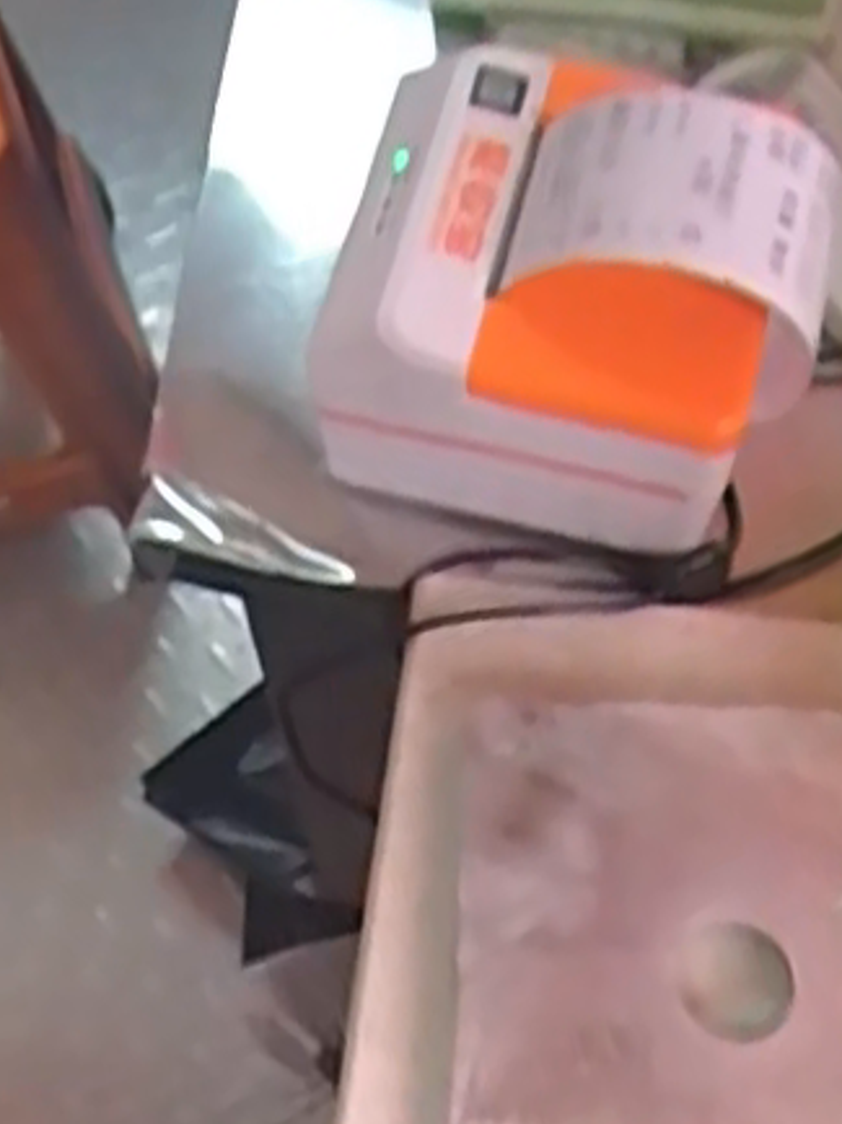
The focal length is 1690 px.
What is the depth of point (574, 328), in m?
0.431
